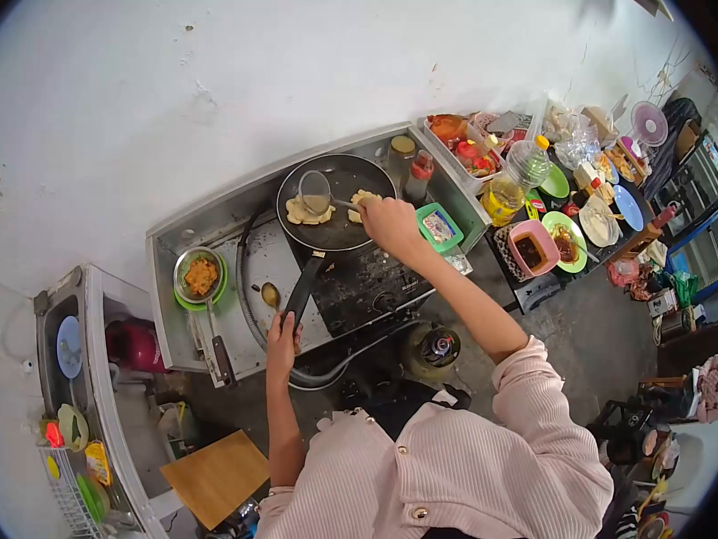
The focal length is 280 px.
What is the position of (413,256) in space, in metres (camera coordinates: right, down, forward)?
(0.073, -0.018, 0.365)

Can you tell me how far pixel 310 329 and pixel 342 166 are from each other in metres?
0.40

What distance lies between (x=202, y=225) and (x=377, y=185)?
517 millimetres

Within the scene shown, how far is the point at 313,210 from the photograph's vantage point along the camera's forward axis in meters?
0.59

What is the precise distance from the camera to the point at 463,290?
34.0 cm

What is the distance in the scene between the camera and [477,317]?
329mm

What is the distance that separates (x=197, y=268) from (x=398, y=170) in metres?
0.62

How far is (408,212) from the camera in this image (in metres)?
0.38

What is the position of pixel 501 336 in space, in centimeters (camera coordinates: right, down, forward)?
(18.5, 8.4, 31.5)

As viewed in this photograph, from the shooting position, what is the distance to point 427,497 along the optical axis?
0.16 meters

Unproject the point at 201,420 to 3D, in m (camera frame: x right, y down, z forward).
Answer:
(-0.784, 0.763, 1.074)

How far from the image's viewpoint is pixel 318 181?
54.3 centimetres

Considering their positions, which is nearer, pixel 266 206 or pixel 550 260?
pixel 550 260

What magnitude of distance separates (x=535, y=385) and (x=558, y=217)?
664 millimetres

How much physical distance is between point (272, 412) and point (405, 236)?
0.32m

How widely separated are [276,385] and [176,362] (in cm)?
27.9

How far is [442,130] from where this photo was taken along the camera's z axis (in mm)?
670

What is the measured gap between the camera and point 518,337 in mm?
311

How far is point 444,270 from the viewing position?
35.0 cm
